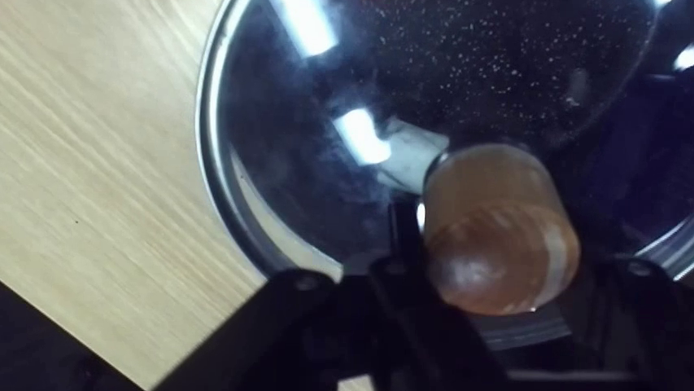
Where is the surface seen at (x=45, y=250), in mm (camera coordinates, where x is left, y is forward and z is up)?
(173, 356, -31)

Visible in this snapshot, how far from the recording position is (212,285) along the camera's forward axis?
0.364 m

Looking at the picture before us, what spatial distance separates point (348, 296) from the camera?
12.5cm

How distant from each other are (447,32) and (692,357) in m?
0.111

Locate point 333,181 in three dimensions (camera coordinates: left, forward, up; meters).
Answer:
(0.004, 0.193, 0.005)

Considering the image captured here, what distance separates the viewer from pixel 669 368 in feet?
0.287

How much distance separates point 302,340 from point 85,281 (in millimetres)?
301

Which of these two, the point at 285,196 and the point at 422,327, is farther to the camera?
the point at 285,196

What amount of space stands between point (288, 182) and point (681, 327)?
0.126m

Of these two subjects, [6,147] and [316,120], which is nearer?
[316,120]

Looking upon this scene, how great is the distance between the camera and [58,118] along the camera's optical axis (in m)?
0.298

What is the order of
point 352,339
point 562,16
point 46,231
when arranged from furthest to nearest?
point 46,231
point 562,16
point 352,339

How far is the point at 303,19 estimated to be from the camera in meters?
0.171

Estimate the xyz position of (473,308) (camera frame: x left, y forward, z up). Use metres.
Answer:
(-0.031, 0.148, -0.028)

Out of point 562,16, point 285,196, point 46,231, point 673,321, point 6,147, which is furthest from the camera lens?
point 46,231

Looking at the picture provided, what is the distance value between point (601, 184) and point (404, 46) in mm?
77

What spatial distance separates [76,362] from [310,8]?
1636 mm

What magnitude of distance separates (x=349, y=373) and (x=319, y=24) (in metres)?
0.099

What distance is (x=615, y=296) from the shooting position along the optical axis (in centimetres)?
11.8

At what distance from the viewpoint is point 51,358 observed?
1585mm

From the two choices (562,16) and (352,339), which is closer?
(352,339)

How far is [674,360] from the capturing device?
8.9 cm

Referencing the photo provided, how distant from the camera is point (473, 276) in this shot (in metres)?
0.142
